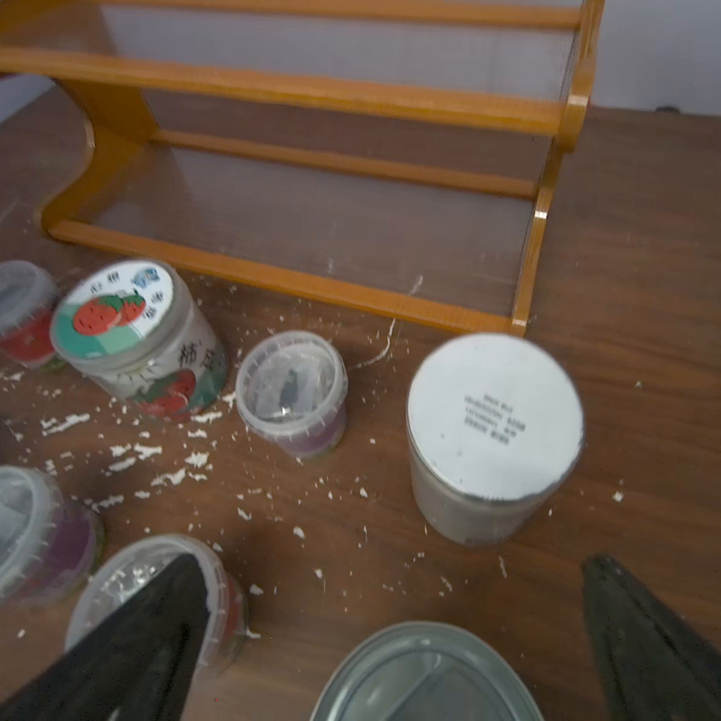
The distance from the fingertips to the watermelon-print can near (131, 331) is 23.4cm.
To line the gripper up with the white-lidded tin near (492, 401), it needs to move 5.0cm to the right.
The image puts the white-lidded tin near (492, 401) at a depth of 20.0cm.
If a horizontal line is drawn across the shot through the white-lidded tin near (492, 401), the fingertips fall below it.
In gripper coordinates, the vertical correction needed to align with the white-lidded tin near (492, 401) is 2.3cm down.
